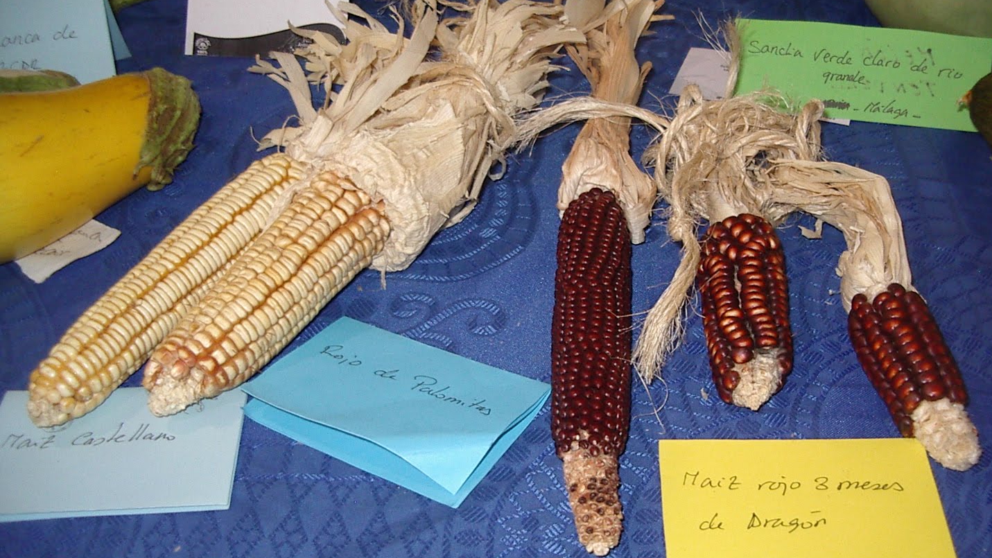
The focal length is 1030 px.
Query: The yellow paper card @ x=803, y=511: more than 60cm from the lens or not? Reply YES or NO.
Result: NO
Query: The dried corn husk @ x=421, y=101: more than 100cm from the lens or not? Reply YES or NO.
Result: NO
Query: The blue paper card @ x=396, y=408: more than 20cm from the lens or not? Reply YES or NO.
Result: YES
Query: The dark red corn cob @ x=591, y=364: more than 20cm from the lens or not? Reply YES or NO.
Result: YES
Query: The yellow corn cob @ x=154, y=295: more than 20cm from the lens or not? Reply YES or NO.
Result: YES
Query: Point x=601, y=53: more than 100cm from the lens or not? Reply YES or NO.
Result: NO
